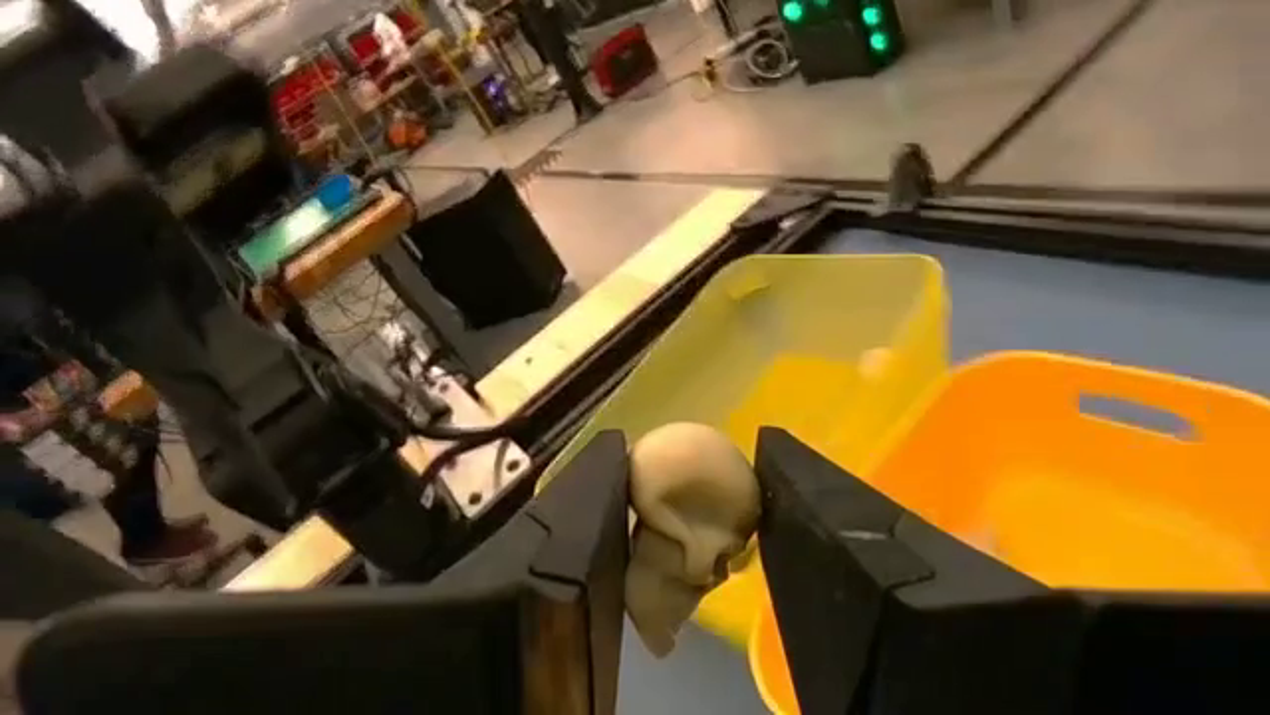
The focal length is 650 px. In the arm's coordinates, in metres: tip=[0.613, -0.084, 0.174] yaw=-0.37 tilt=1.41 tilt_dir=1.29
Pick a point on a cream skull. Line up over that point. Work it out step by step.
Cream skull: pixel (687, 519)
Going straight down, the gripper lands at: (694, 465)
Offset right in the image ~ -0.001 m
Offset up in the image ~ -0.015 m
Image right, in the arm's axes = (cos(yaw), sin(yaw)) = (cos(-0.37), sin(-0.37)) = (0.932, -0.362)
Image up, in the arm's axes = (-sin(yaw), cos(yaw)) = (0.362, 0.932)
Move = offset right * image right + offset up * image up = -0.001 * (0.932, -0.362) + (-0.015) * (0.362, 0.932) = (-0.006, -0.014) m
Target = tip + move = (0.613, -0.084) + (-0.006, -0.014) = (0.607, -0.098) m
Distance to move = sqrt((-0.006)**2 + (-0.014)**2) = 0.015 m
Already lined up (within 0.02 m)? 0.015 < 0.02, so yes
